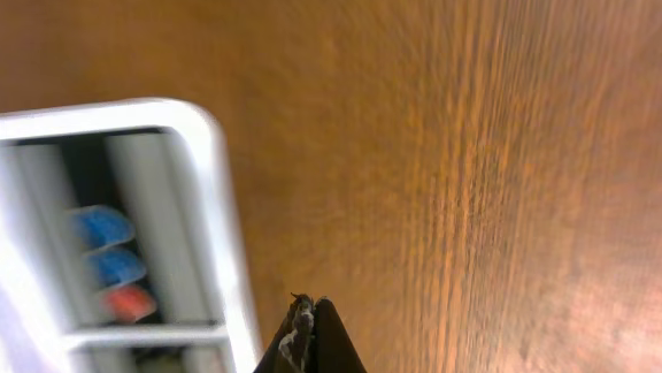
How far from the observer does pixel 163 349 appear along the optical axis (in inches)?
4.97

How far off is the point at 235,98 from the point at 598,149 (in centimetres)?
9.9

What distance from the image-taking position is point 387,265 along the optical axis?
0.394ft

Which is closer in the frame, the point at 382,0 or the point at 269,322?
the point at 382,0

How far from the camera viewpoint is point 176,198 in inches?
4.14

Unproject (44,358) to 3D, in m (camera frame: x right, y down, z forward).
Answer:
(-0.104, 0.062, 0.130)

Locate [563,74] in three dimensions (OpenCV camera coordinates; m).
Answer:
(0.057, -0.027, 0.093)

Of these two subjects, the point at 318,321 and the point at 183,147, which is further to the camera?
the point at 183,147

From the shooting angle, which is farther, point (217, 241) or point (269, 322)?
point (269, 322)

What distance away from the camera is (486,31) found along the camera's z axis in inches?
3.61

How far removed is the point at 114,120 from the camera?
0.097 meters

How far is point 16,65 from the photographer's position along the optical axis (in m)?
0.115

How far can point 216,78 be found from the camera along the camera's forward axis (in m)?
0.106

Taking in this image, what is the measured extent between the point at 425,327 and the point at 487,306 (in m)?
0.021

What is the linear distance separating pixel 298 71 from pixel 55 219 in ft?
0.279

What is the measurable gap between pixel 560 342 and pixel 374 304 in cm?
6.0

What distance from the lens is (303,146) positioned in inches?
4.32

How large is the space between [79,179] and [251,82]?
56 millimetres

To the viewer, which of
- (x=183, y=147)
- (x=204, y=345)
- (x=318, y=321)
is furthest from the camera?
(x=204, y=345)

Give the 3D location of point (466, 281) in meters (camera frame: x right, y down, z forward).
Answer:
(0.042, 0.030, 0.118)

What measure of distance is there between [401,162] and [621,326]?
85 millimetres

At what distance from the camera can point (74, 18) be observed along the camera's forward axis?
0.351ft

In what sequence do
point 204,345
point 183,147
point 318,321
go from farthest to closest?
point 204,345 > point 183,147 > point 318,321
